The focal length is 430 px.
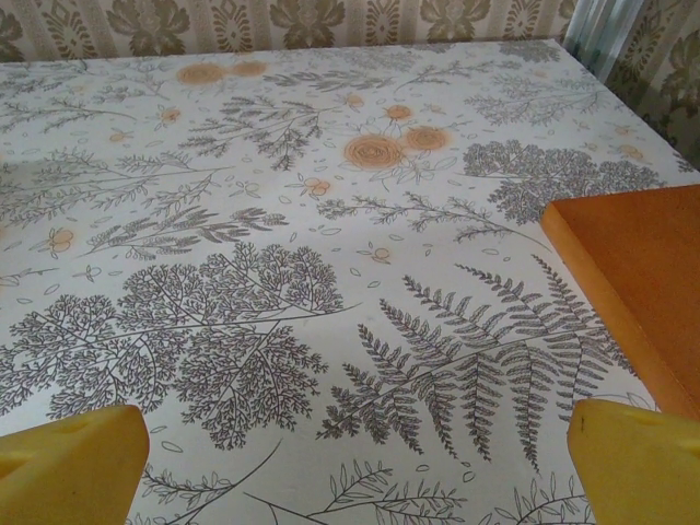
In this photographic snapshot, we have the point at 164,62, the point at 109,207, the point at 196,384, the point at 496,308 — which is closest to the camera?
the point at 196,384

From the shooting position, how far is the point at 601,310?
0.204m

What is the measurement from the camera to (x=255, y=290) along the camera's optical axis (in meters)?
0.212

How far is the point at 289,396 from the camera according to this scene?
6.93 inches

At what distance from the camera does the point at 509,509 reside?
5.91 inches

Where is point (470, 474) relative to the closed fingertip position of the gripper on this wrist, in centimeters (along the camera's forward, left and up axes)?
(6.4, -4.3, -4.3)

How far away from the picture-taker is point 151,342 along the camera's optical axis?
0.191 meters

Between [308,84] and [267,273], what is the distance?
0.666ft

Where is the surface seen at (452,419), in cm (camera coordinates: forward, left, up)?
(17.1, -4.0, -6.3)

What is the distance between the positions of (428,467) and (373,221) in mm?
134

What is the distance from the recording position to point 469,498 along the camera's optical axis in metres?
0.152

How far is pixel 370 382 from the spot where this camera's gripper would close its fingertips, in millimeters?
89

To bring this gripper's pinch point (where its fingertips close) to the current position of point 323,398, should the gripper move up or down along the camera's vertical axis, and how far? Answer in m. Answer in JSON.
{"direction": "down", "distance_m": 0.021}

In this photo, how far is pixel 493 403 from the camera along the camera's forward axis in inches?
6.93

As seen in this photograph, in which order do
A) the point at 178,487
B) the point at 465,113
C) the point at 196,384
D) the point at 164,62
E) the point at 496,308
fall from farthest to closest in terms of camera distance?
the point at 164,62
the point at 465,113
the point at 496,308
the point at 196,384
the point at 178,487

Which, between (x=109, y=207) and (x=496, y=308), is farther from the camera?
(x=109, y=207)

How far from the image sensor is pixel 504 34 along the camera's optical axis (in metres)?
0.434

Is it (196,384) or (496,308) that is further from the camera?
(496,308)

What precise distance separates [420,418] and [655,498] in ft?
0.351

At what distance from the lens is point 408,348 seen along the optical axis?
19.2cm

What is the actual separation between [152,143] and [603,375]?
0.986 ft

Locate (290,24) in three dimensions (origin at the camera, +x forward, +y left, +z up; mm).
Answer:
(397, 59, 223)

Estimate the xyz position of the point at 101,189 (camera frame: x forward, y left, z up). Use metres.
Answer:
(0.260, 0.155, 0.045)

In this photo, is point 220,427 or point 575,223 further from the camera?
point 575,223

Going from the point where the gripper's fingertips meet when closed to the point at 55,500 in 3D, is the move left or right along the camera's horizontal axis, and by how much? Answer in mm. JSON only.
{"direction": "left", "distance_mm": 48}

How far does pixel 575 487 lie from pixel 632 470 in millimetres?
98

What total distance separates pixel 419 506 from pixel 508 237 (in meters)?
0.149
